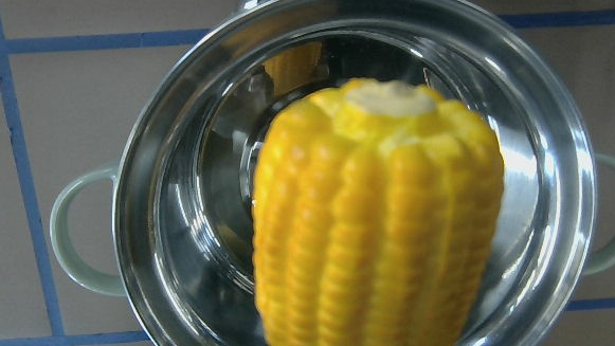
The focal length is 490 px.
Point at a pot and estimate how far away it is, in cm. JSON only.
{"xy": [310, 31], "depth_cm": 22.8}
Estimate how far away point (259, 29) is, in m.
0.219
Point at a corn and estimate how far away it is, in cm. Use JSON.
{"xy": [379, 184], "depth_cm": 8.5}
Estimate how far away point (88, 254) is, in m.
0.386
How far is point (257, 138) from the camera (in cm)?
31.3
